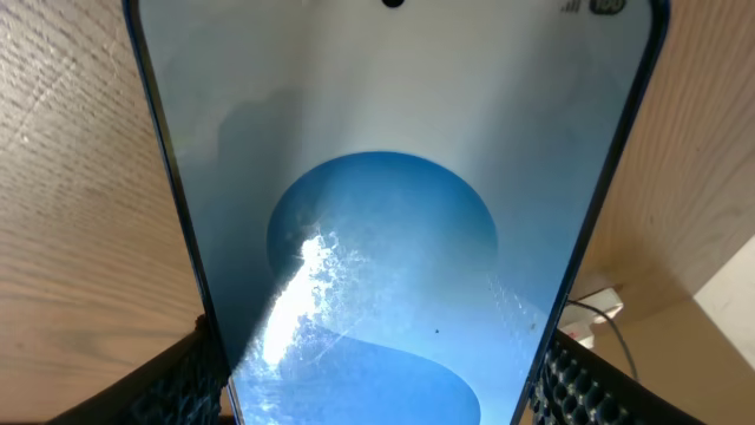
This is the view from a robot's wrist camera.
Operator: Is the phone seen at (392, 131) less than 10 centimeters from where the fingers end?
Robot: Yes
